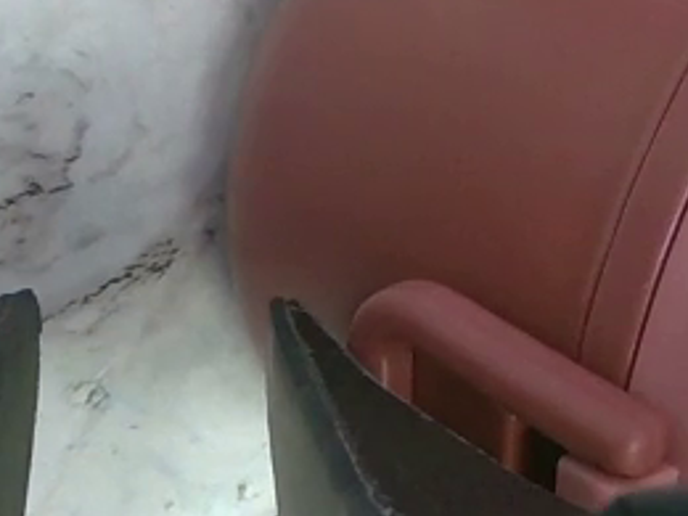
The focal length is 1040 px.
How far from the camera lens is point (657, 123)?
11.6cm

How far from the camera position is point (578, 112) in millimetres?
124

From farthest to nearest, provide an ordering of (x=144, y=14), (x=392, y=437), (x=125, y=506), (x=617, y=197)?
(x=125, y=506) > (x=144, y=14) > (x=617, y=197) > (x=392, y=437)

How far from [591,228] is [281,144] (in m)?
0.061

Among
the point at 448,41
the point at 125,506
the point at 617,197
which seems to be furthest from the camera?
the point at 125,506

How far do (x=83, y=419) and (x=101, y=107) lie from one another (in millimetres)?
59

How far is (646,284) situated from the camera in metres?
0.114

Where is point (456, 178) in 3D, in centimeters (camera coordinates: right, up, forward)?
(1.4, 1.0, 13.6)

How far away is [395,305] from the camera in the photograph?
0.428ft

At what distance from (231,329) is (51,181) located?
5.2cm

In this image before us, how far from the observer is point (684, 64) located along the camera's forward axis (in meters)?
0.116

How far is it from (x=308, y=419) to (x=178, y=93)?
0.321 feet

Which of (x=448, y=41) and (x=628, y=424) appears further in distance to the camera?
(x=448, y=41)

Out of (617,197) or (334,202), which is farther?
(334,202)

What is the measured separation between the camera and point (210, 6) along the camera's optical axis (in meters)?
0.182

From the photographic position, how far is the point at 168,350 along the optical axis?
0.199m

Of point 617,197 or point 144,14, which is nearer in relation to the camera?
point 617,197

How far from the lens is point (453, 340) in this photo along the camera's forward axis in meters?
0.124

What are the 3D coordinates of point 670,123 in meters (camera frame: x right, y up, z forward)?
(0.034, 0.015, 0.115)

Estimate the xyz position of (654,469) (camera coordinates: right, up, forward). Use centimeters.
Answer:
(3.1, -2.1, 11.2)

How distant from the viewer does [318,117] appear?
0.521 ft

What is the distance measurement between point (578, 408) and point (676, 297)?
1.5cm

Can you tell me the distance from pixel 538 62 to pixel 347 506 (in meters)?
0.071
